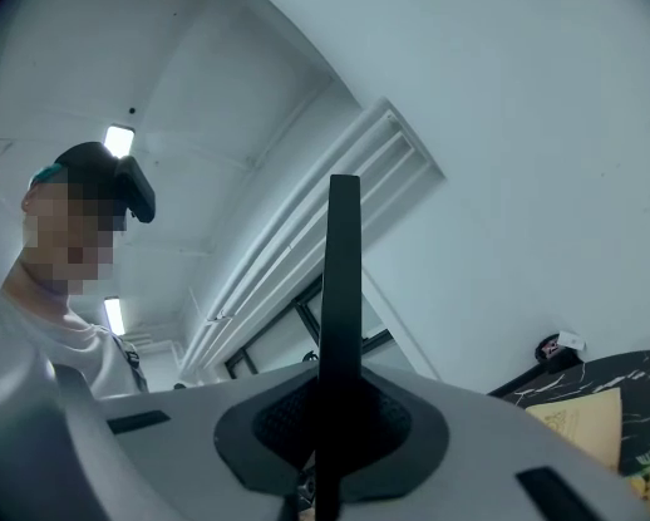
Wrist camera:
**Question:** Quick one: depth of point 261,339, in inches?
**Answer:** 107.2 in

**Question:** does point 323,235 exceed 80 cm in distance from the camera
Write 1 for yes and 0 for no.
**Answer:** 1

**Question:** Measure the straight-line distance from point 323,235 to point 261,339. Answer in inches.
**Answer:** 77.7 in

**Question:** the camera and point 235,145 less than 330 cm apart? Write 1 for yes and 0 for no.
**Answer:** 1

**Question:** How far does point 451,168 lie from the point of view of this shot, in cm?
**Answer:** 95.8 cm

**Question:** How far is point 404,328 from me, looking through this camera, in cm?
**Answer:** 133.3 cm

